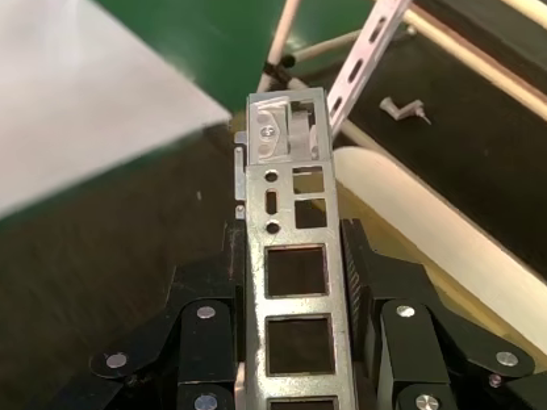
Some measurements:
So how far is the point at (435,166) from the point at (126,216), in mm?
Around 1000 mm.
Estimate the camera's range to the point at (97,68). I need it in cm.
Around 69.4 cm.
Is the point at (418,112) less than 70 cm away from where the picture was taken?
No.
